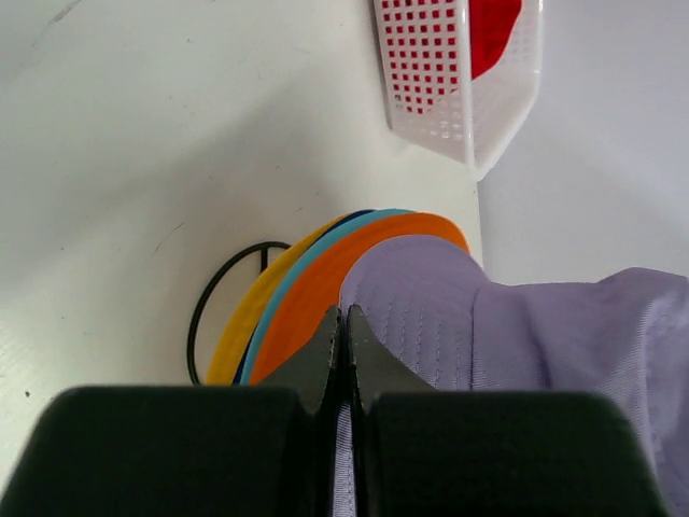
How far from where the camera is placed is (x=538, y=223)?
75.2 cm

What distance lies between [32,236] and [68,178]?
0.109 ft

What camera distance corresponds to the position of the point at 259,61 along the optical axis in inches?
11.66

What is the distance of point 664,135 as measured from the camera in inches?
21.55

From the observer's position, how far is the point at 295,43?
1.049 ft

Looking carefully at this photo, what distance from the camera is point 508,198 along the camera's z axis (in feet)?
2.452

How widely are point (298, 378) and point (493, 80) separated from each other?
575 mm

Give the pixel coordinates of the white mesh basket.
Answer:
(457, 81)

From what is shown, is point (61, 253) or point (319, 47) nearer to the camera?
point (61, 253)

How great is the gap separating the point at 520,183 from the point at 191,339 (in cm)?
61.2

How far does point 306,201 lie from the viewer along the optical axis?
369mm

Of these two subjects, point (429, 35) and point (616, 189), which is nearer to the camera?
point (429, 35)

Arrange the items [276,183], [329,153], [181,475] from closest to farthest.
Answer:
[181,475] < [276,183] < [329,153]

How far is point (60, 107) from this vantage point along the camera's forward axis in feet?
0.660

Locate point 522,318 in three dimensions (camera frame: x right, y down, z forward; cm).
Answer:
(7.6, 2.4, 18.2)

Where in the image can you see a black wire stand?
[194, 324]

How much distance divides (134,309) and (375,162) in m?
0.285

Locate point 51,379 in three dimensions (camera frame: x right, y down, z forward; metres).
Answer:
(-0.158, 0.063, 0.222)

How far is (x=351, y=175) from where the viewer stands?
0.417 m
